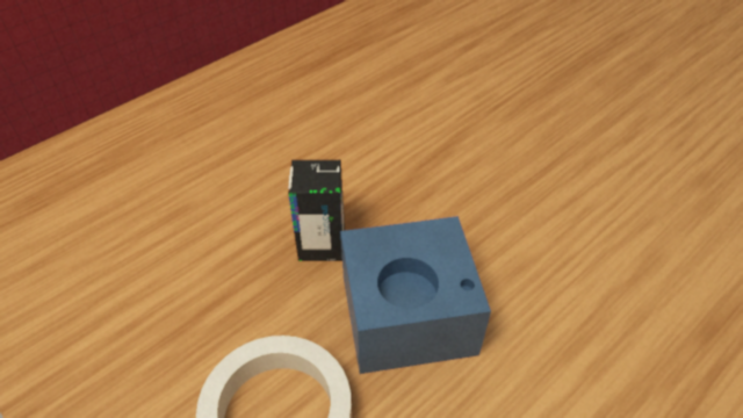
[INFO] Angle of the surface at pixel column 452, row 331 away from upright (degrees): 0
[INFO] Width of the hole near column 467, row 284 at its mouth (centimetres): 1.0
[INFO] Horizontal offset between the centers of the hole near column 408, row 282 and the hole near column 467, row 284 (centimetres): 4.2
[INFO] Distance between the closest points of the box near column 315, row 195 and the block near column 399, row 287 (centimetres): 1.7
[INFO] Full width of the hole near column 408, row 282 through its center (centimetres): 4.3
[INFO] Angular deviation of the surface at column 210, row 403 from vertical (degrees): 89
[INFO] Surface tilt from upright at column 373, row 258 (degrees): 90
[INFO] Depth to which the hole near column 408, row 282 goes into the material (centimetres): 1.8
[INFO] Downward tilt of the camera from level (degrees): 48
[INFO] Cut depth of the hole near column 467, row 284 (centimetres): 0.9
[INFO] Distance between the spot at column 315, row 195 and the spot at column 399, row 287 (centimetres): 9.3
